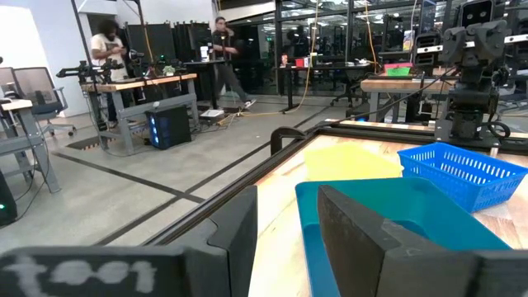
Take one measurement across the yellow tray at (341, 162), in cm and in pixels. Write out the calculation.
Physical size ≈ 16.4 cm
Edges: (305, 163), (386, 159)
Size in the image = √((386 − 305)² + (163 − 159)²) = 81 px
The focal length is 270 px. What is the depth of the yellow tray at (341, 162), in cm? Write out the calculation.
Distance = focal length × physical size ÷ size in the image = 270 × 16.4 ÷ 81 = 54.7 cm
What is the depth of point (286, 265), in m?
0.332
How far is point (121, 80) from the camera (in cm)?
277.5
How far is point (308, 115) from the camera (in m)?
4.068
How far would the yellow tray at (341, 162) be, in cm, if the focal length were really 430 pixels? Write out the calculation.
Distance = focal length × physical size ÷ size in the image = 430 × 16.4 ÷ 81 = 87.1 cm
